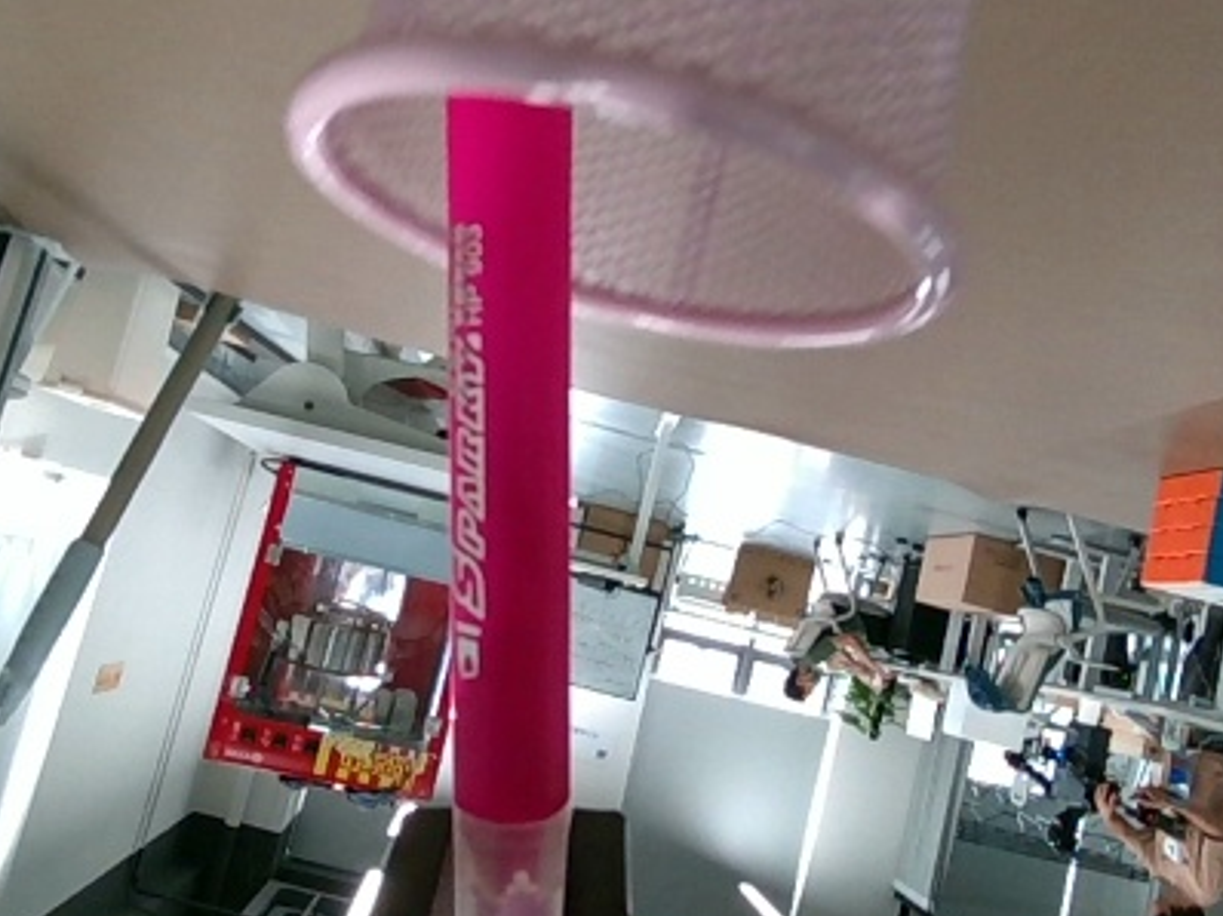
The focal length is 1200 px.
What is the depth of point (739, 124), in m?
0.12
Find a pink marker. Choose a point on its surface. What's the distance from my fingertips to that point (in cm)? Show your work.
Where the fingertips would meet: pixel (509, 878), depth ≈ 16.4 cm
Pink marker: pixel (508, 597), depth ≈ 13.5 cm
Ahead = object depth - fingertip depth = 13.5 - 16.4 = -2.9 cm
Right of the fingertips ≈ 0.2 cm
Down from the fingertips ≈ -4.3 cm
Straight-line distance = √(ahead² + right² + down²) = √((-2.9)² + 0.2² + (-4.3)²) = 5.2 cm
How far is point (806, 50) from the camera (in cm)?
11.9
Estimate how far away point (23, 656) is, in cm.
72.7
